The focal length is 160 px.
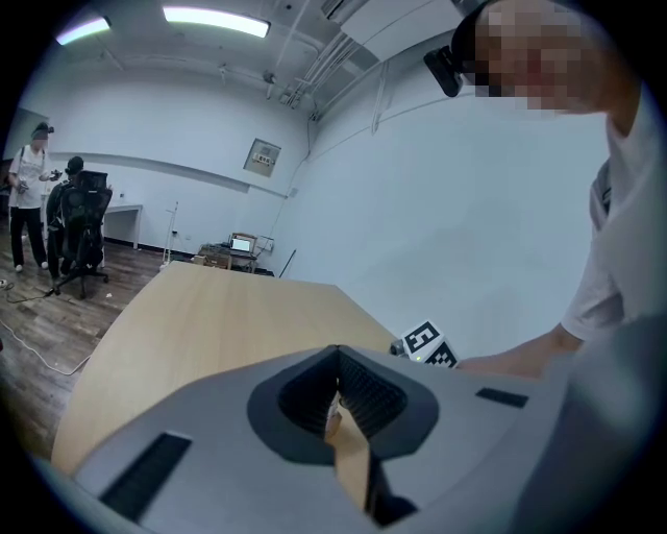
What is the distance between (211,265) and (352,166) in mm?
2396

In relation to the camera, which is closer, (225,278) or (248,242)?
(225,278)

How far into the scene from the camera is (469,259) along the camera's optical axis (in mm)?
482

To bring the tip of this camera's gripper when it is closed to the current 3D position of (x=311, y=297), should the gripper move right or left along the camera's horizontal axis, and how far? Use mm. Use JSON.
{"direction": "left", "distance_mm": 109}

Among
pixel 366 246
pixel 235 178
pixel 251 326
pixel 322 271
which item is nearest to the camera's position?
pixel 251 326

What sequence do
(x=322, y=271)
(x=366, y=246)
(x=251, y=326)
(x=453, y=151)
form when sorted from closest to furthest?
(x=251, y=326) < (x=453, y=151) < (x=366, y=246) < (x=322, y=271)

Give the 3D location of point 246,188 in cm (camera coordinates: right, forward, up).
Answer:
(-139.3, 226.9, 131.3)

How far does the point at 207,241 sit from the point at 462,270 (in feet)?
10.434

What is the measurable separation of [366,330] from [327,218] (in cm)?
105.6

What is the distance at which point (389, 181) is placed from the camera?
0.865 metres

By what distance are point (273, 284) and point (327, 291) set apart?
0.332 meters

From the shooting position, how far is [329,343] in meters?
0.499

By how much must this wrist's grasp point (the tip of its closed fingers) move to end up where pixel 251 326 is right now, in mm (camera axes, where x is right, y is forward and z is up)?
(-254, 334, -132)

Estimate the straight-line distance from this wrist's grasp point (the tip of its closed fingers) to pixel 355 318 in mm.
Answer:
660

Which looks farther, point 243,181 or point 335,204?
point 243,181

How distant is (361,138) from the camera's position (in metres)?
1.174

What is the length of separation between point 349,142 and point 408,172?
93.7cm

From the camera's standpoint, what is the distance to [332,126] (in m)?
1.745

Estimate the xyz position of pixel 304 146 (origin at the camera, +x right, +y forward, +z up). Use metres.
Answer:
(-0.451, 2.339, 2.114)

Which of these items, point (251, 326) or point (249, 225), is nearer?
point (251, 326)

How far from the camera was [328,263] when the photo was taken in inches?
49.74

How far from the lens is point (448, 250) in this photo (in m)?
0.555

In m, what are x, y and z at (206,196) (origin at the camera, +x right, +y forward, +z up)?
(-1.996, 2.031, 1.145)

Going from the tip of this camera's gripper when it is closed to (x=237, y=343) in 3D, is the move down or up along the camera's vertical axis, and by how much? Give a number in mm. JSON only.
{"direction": "down", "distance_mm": 150}

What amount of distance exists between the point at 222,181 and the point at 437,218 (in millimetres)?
2893

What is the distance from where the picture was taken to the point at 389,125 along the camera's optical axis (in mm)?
905

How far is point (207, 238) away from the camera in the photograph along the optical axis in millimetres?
2261
